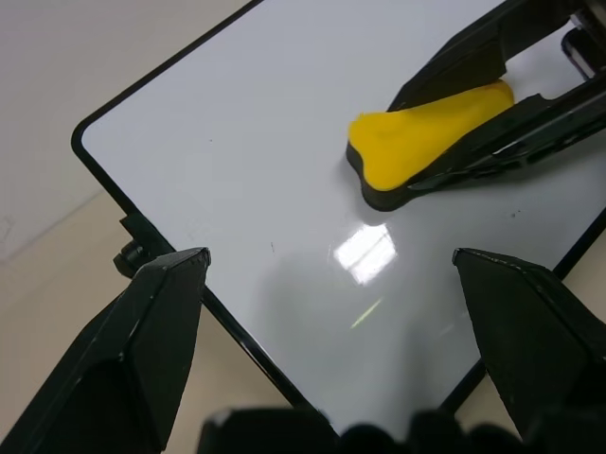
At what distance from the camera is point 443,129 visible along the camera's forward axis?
0.14m

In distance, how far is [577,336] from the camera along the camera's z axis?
0.06 m

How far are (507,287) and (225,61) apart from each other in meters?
0.16

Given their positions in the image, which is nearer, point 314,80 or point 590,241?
point 590,241

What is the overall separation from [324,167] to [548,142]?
0.263 ft

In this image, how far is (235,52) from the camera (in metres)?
0.18

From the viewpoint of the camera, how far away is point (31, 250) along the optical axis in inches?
9.99

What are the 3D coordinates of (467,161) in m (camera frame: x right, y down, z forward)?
(0.056, -0.023, 0.126)

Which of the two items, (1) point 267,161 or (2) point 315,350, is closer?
(2) point 315,350

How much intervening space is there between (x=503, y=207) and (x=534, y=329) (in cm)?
8.7

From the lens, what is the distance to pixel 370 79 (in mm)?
173

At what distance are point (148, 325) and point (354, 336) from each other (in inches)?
3.13

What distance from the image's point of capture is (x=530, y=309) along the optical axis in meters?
0.07

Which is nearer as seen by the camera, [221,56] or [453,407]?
[453,407]

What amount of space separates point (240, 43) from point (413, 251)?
0.434 ft

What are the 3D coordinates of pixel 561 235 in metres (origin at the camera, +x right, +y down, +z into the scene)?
(0.095, 0.002, 0.136)

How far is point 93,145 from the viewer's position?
0.16m

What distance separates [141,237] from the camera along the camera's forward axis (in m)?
0.13

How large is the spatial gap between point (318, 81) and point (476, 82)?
68 millimetres

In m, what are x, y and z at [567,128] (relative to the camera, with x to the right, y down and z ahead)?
(0.081, -0.031, 0.113)

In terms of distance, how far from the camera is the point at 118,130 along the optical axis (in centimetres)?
16.4
